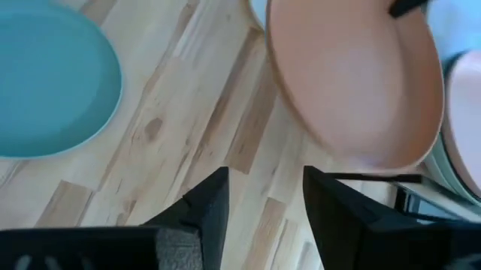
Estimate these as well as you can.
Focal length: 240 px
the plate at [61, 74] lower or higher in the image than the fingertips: higher
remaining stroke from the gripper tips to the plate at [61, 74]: 8.1 inches
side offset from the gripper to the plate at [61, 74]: left by 9.3 inches
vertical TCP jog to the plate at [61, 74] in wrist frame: up by 0.9 inches
